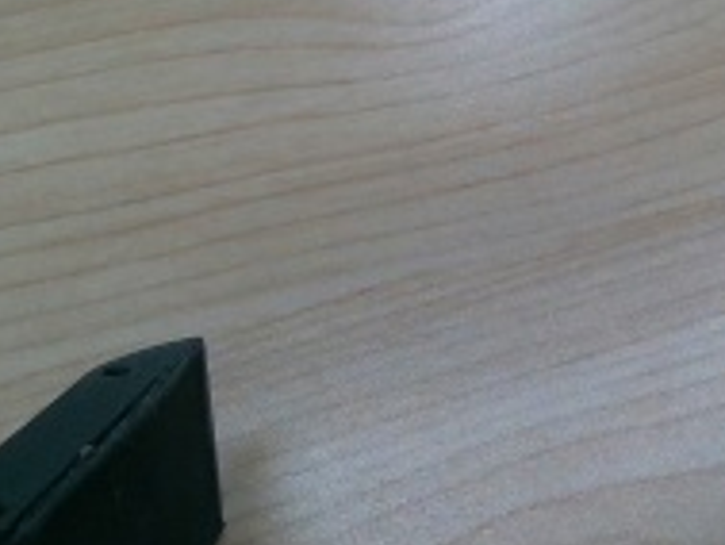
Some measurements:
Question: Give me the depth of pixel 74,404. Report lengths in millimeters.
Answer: ~80mm

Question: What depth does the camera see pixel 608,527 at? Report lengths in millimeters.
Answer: ~94mm

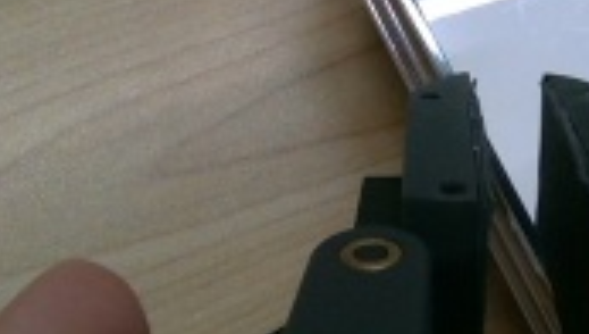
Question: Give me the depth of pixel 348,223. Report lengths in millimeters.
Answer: ~133mm

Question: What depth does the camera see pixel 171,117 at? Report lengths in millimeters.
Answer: ~133mm

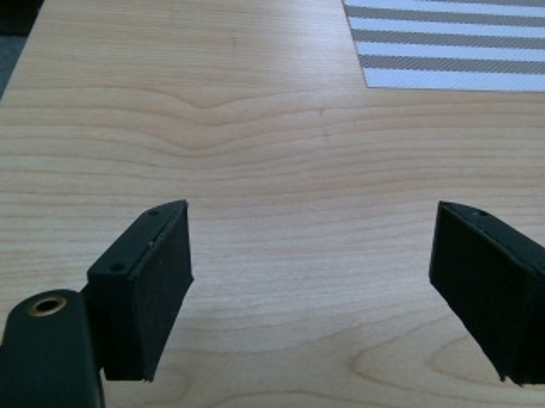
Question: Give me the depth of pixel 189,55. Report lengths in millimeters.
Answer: ~193mm

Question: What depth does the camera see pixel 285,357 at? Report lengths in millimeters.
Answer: ~124mm

